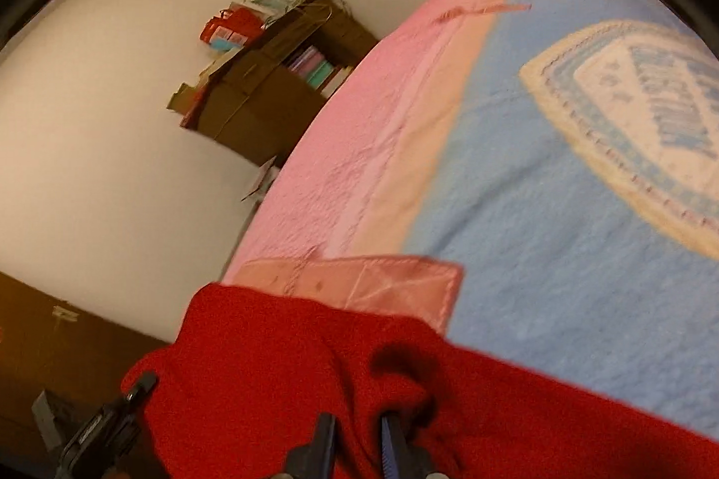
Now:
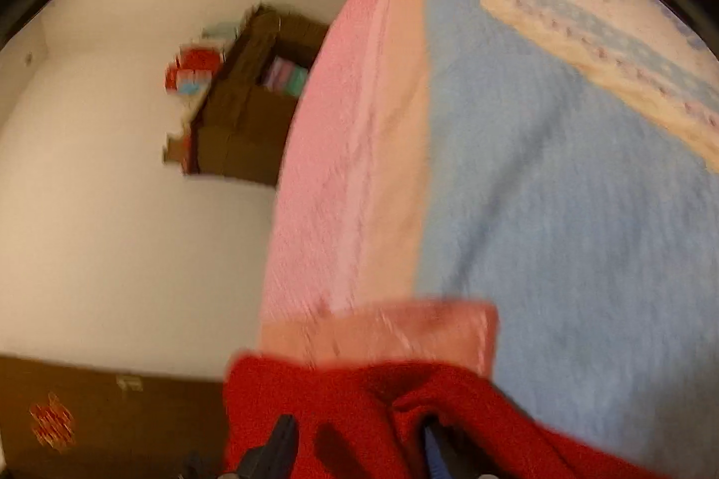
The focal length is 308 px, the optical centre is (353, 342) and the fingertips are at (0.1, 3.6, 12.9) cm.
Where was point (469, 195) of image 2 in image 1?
[461, 197]
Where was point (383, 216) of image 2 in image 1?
[388, 197]
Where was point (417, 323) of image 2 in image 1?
[399, 273]
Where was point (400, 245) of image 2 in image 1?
[397, 219]
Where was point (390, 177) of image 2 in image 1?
[402, 172]
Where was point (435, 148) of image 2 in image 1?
[444, 161]
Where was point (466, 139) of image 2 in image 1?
[469, 161]
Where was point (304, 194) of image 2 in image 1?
[321, 168]
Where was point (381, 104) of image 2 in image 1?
[411, 119]
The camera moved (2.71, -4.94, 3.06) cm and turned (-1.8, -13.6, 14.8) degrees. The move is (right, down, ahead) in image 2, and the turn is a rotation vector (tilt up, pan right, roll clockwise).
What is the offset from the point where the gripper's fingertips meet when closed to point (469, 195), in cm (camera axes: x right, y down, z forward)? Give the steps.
In image 1: (461, 197)
Lens distortion: too large to triangulate
Depth ≈ 11.5 cm
Right of the camera ≈ 5.0 cm
Down from the camera ≈ -6.3 cm
From the fingertips = (right, down, depth) − fingertips = (5.0, -6.3, 11.5) − (0.1, 3.6, 12.9) = (4.9, -9.9, -1.4) cm
Between the fingers? no
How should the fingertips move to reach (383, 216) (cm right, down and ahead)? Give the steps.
In image 1: (388, 197)
Lens distortion: too large to triangulate
Depth ≈ 15.8 cm
Right of the camera ≈ 1.6 cm
Down from the camera ≈ -6.9 cm
From the fingertips = (right, down, depth) − fingertips = (1.6, -6.9, 15.8) − (0.1, 3.6, 12.9) = (1.5, -10.5, 2.9) cm
Between the fingers? no
